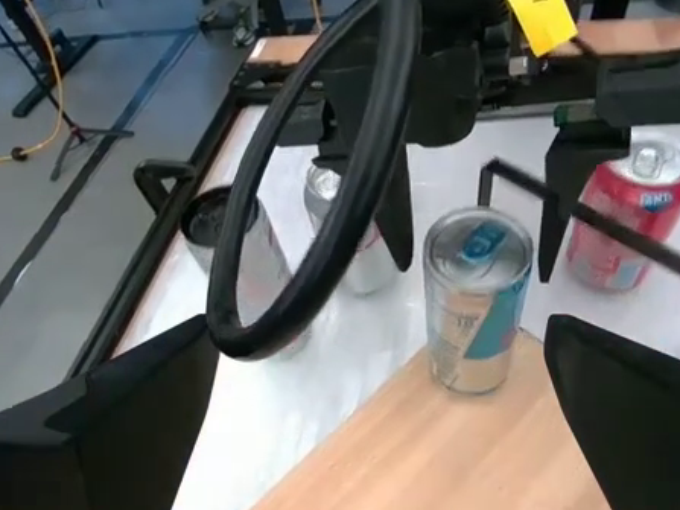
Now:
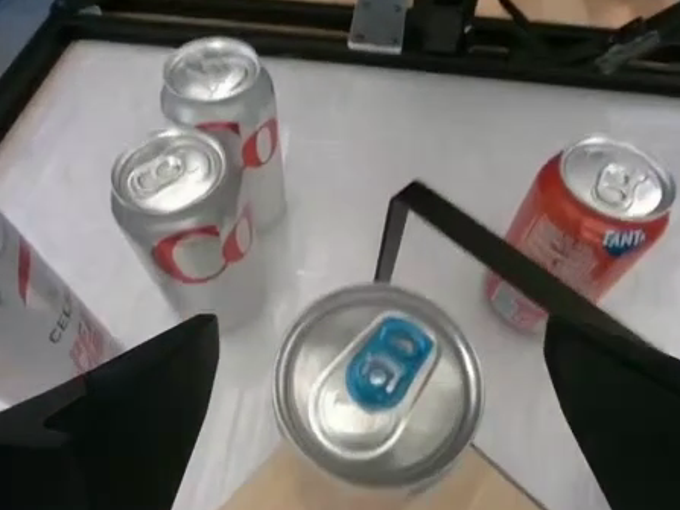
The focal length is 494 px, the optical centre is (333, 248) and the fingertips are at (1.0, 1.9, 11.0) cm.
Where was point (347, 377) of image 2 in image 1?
[461, 247]
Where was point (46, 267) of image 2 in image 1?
[275, 237]
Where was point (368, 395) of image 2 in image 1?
[473, 253]
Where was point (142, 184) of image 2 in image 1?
[324, 184]
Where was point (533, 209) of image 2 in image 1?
[591, 187]
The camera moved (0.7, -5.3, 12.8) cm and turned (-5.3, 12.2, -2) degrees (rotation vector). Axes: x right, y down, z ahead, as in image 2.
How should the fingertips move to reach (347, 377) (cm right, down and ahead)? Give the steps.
Same point in image 1: (461, 247)
Lens distortion: small
Without the rotation = (461, 247) rotated by (5.3, -12.2, 2) degrees = (354, 204)
Disparity in y = 204 - 377 = -173 px
Pixels from centre = 204 - 248 = -44 px
Depth = (focal length * move down - pixels from centre * move ahead) / disparity = (494 * (-5.3) - (-44) * 12.8) / (-173) = (-2618.2 - (-563.2)) / (-173) = -2055 / (-173) = 11.9 cm
Right of the camera = (x - centre x) * depth / focal length = (347 - 333) * 11.9 / 494 = 0.3 cm
Down from the camera = (y - centre y) * depth / focal length = (377 - 248) * 11.9 / 494 = 3.1 cm
Offset = (right, down, depth) - fingertips = (0.3, 3.1, 11.9) - (1.0, 1.9, 11.0) = (-0.7, 1.2, 0.9) cm
Between the fingers? maybe
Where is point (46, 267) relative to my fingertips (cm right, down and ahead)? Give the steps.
Same point in image 1: (275, 237)
Lens distortion: small
Without the rotation = (275, 237) rotated by (5.3, -12.2, 2) degrees = (164, 185)
Disparity in x = 164 - 46 = 118 px
Pixels from centre = 164 - 333 = -169 px
Depth = (focal length * move right - pixels from centre * move ahead) / disparity = (494 * 0.7 - (-169) * 12.8) / 118 = (345.8 - (-2163.2)) / 118 = 2509 / 118 = 21.3 cm
Right of the camera = (x - centre x) * depth / focal length = (46 - 333) * 21.3 / 494 = -12.4 cm
Down from the camera = (y - centre y) * depth / focal length = (267 - 248) * 21.3 / 494 = 0.8 cm
Offset = (right, down, depth) - fingertips = (-12.4, 0.8, 21.3) - (1.0, 1.9, 11.0) = (-13.4, -1.1, 10.3) cm
Between the fingers? no
